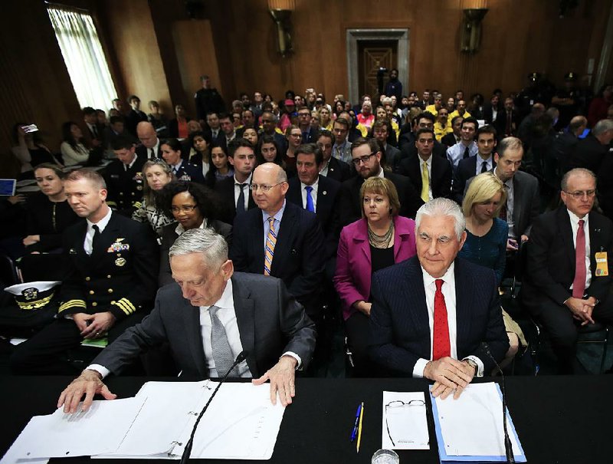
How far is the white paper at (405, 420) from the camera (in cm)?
126.9
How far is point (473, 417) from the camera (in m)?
1.259
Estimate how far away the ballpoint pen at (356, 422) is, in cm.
125.0
